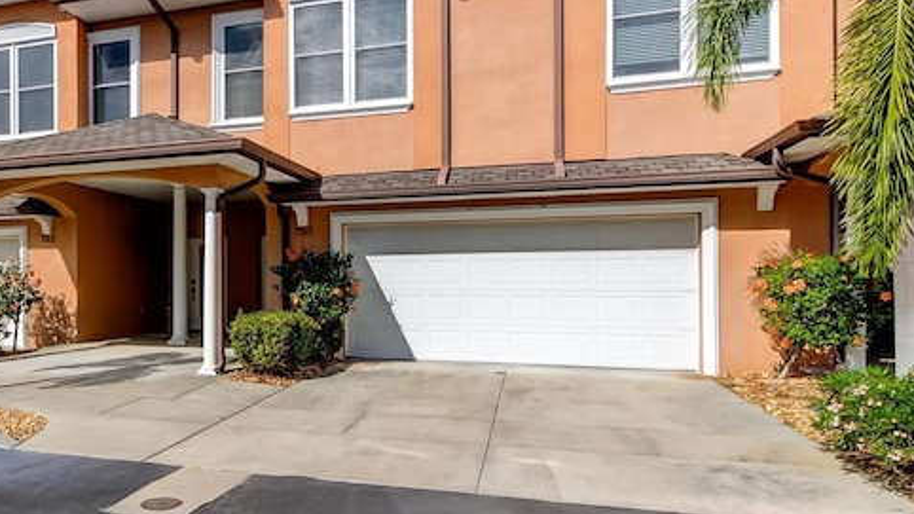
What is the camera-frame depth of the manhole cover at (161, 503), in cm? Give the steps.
Opposite edges: (139, 504), (182, 504)
Real span across the line of sight: about 33.8 cm
Apparent span = 182 - 139 = 43 px
Focal length: about 630 px
Depth = focal length * real span / apparent span = 630 * 33.8 / 43 = 495.2 cm
